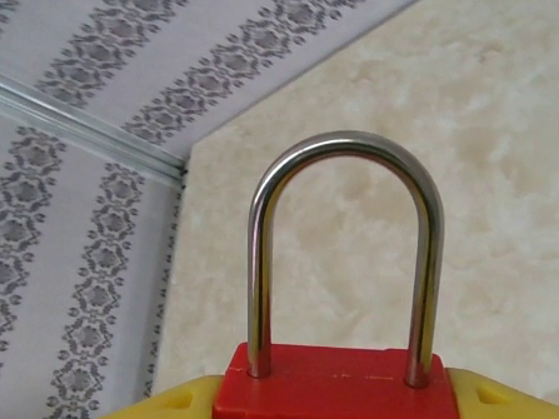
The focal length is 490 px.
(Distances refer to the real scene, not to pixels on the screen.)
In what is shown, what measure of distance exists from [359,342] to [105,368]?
440 mm

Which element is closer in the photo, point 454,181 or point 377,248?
point 454,181

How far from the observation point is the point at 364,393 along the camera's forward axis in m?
0.078

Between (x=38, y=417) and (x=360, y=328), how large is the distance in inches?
18.11

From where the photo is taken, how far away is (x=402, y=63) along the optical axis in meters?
0.521

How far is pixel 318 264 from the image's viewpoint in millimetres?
512

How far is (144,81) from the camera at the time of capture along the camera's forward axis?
2.312ft

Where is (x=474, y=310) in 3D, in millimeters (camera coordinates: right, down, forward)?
(149, 77, 365)

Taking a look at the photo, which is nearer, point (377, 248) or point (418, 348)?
point (418, 348)

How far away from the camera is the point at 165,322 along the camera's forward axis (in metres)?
0.705

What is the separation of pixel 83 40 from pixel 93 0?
0.236ft

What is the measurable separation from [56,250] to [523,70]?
63.7cm

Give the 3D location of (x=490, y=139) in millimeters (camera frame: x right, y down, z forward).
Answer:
(179, -59, 406)

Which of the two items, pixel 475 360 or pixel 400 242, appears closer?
pixel 475 360

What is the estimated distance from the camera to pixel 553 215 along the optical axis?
0.344m

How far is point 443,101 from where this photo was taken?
459 millimetres

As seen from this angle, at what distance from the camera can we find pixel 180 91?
71.8cm

